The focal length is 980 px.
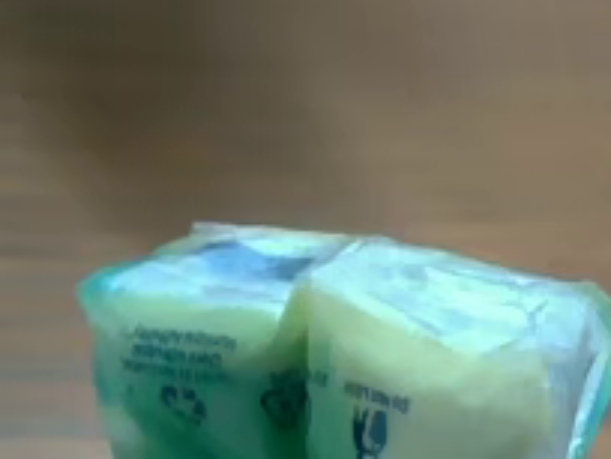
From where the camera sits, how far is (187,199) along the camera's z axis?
0.231m

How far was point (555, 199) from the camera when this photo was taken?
0.256m

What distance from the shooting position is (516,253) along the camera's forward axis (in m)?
0.251

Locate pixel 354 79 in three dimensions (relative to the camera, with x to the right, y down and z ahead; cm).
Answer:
(1.3, -3.7, 24.4)

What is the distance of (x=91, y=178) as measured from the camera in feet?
0.743

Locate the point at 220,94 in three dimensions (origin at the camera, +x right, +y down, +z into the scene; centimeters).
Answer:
(-1.9, -3.2, 23.5)

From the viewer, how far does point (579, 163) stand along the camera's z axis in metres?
0.258

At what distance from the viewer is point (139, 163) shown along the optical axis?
0.752 feet

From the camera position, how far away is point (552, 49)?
0.258 m

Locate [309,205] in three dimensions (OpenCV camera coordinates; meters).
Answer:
(0.002, -0.006, 0.238)

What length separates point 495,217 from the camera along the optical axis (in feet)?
0.821

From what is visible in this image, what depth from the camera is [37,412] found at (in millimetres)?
220

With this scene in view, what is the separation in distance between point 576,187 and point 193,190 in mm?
102

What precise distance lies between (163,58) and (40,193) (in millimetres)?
42
